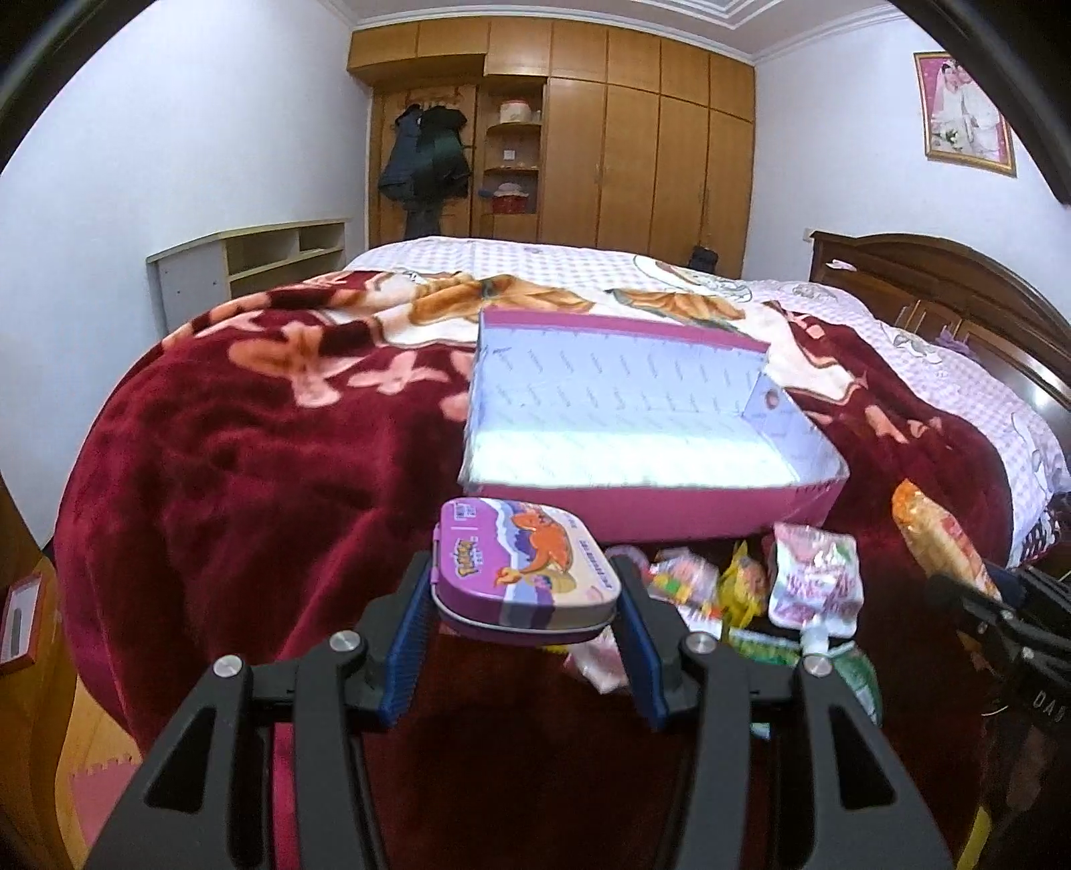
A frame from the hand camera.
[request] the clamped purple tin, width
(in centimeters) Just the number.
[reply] 4.8
